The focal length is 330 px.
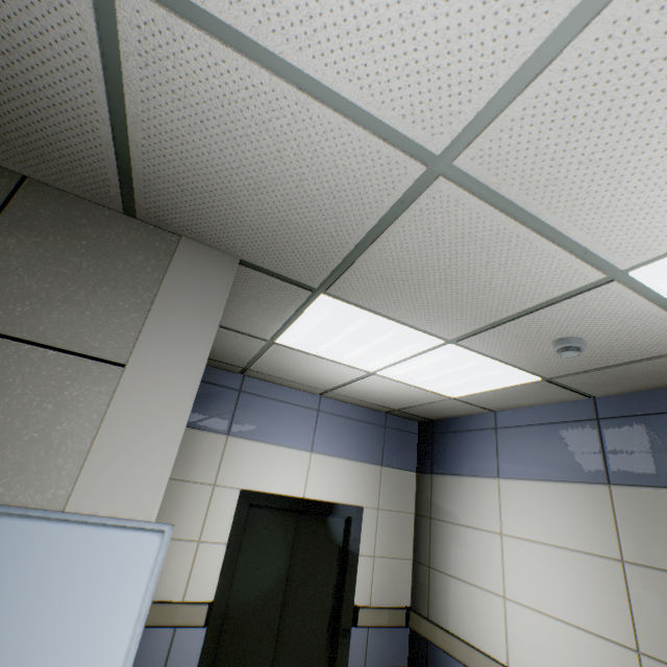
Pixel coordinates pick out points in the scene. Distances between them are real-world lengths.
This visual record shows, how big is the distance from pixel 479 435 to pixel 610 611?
1.67 meters

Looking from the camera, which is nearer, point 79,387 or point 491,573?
point 79,387

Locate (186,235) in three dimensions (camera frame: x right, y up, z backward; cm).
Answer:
(-73, 49, -165)

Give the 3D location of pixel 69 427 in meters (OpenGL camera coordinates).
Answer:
(-1.00, -0.36, -1.26)

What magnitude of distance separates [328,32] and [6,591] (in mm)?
1750

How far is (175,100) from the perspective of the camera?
1.04m

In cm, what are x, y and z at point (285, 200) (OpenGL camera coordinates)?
(-20, 54, -135)

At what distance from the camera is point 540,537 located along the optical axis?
2.89 meters

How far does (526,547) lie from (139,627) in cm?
316

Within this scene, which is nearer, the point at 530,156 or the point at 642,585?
the point at 530,156

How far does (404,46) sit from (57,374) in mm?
1593

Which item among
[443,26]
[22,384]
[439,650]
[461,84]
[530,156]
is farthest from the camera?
[439,650]

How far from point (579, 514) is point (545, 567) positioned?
552mm

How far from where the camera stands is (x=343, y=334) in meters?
2.43

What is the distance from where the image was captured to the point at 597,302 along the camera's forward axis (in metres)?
1.65

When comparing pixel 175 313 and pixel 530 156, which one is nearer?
pixel 530 156

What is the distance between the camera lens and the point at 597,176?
106cm

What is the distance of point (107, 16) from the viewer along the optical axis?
2.88 ft

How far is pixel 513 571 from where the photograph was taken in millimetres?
3002

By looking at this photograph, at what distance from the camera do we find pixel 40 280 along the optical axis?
1.37 meters

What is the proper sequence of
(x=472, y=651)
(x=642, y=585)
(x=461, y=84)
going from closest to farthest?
(x=461, y=84), (x=642, y=585), (x=472, y=651)

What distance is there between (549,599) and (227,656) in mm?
2905

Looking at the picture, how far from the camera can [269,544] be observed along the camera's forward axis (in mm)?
3568
